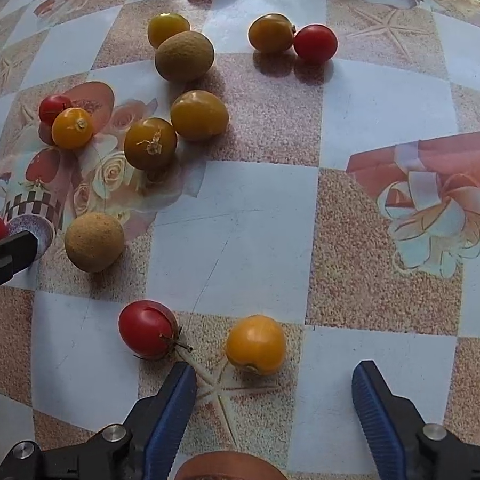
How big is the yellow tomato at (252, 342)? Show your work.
Physical size: about 2.0 cm
Endpoints: (228, 335), (285, 352)
Apparent size = sqrt((285 - 228)^2 + (352 - 335)^2) = 59 px
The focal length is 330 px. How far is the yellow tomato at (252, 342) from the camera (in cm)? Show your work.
Depth = focal length * physical size / apparent size = 330 * 2.0 / 59 = 11.2 cm
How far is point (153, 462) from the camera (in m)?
0.07
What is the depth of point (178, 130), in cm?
11.9
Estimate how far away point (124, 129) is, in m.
0.13
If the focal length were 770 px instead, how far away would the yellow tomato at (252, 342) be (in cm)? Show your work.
Depth = focal length * physical size / apparent size = 770 * 2.0 / 59 = 26.1 cm
